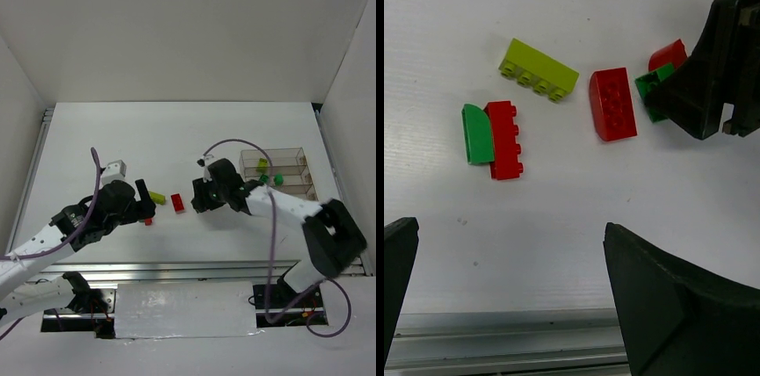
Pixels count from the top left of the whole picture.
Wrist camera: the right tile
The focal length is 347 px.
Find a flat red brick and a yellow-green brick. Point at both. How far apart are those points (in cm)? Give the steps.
Flat red brick: at (612, 103), depth ≈ 31.9 cm
Yellow-green brick: at (539, 69), depth ≈ 28.4 cm
Difference across the image ≈ 7.2 cm
Depth difference = 31.9 - 28.4 = 3.5 cm
Distance = √(difference across the image² + depth difference²) = √(7.2² + 3.5²) = 8.0 cm
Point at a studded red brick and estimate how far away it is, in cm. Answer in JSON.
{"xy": [506, 140], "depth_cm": 28.0}
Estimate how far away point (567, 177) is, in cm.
32.7
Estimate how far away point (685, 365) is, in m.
0.075
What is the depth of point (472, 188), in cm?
30.6
